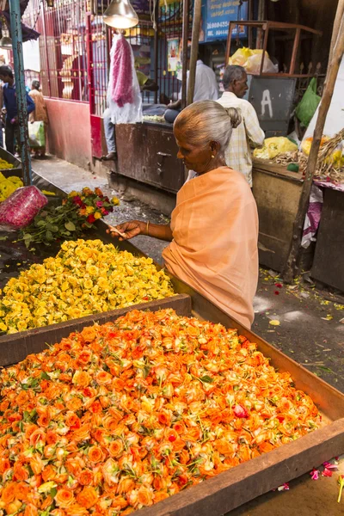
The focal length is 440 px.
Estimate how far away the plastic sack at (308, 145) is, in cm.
520.3
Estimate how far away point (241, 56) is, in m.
6.10
